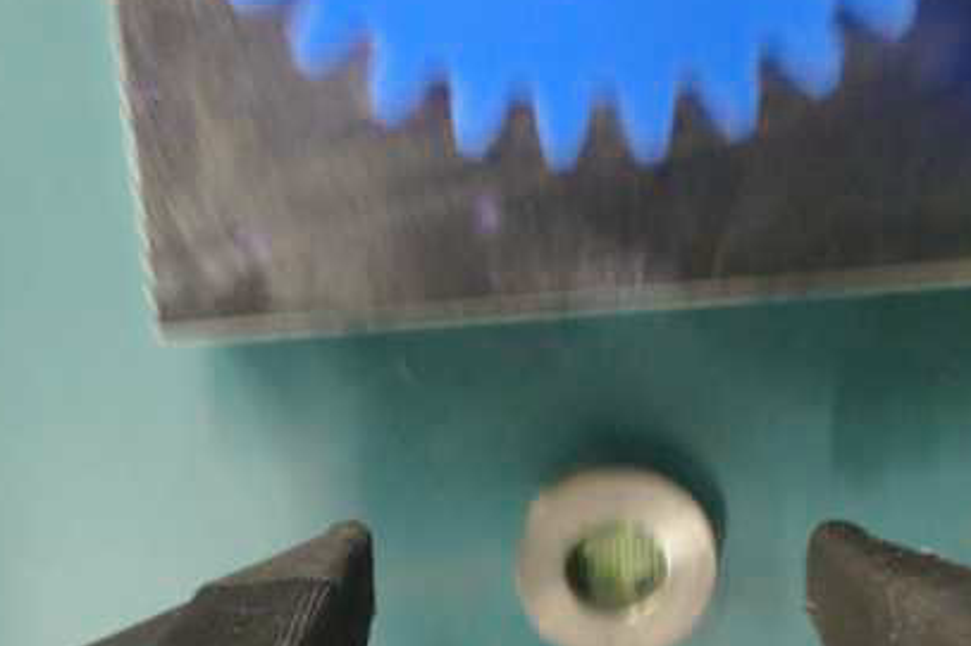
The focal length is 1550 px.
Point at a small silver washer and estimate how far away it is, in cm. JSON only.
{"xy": [619, 566], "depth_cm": 18.4}
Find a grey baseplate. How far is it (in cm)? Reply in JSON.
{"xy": [418, 241], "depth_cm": 15.1}
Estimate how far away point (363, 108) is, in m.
0.146
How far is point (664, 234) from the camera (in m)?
0.151
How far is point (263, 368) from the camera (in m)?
0.178
